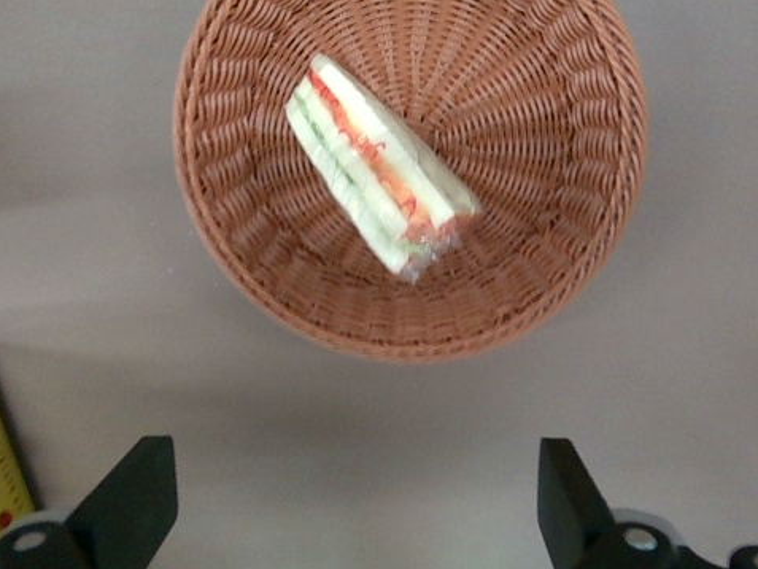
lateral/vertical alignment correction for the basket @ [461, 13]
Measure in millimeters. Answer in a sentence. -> The planar move that aligns the end effector with the basket is 48 millimetres to the right and 161 millimetres up.
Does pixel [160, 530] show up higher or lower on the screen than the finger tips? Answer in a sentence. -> In the image, pixel [160, 530] appears lower than the finger tips.
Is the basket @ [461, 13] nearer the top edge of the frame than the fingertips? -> Yes.
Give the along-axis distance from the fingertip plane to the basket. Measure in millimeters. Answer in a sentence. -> The along-axis distance from the fingertips to the basket works out to 256 millimetres.
